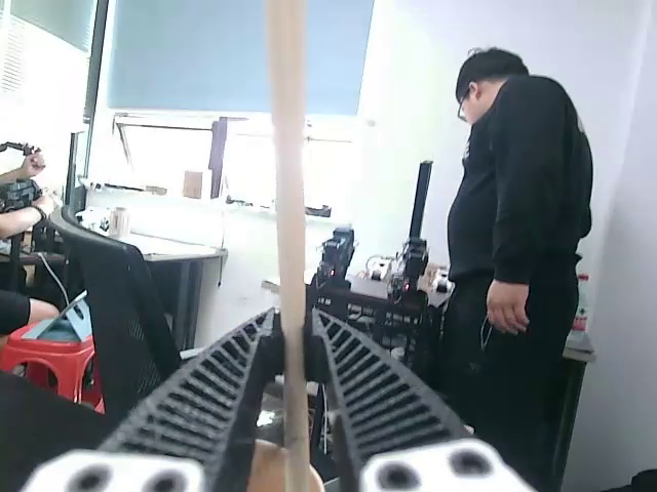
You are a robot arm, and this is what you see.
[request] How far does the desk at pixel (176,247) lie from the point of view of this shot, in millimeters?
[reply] ~1903 millimeters
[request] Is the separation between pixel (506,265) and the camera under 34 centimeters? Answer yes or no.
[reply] no
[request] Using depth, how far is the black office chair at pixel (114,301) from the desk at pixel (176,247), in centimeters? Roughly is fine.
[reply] ~141 centimeters
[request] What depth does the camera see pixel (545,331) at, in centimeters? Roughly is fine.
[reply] ~93 centimeters
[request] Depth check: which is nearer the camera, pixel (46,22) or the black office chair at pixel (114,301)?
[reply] the black office chair at pixel (114,301)
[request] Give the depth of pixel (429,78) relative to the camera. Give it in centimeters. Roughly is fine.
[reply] ~168 centimeters
